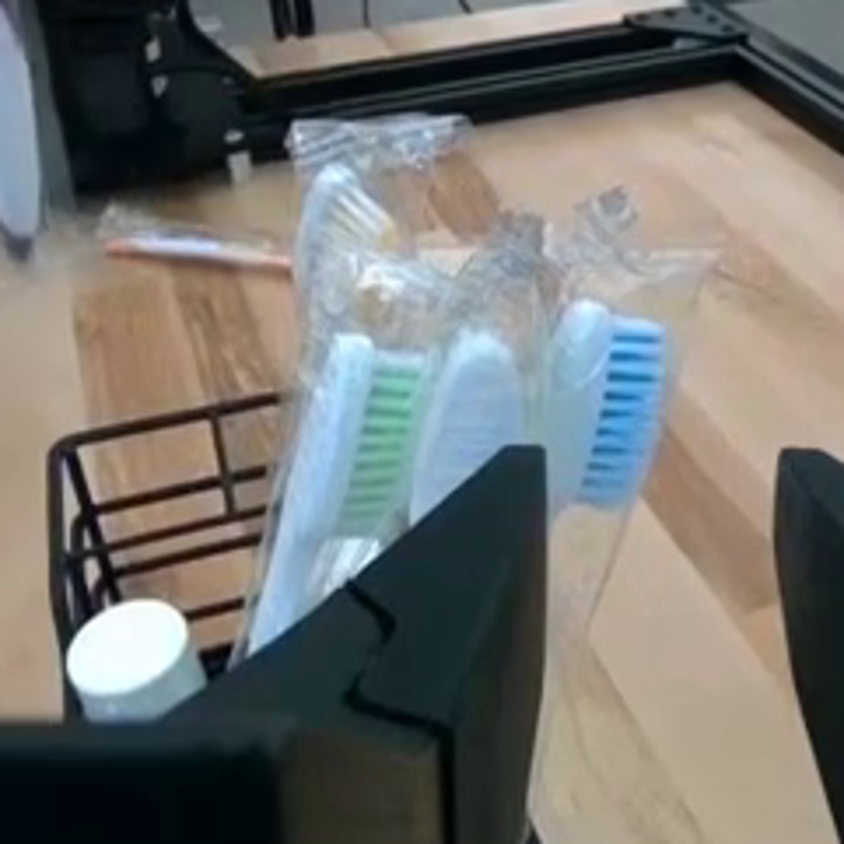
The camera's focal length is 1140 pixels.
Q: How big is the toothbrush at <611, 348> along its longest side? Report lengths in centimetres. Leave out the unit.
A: 2.9
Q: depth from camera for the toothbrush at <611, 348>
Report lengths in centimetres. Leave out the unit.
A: 15.5
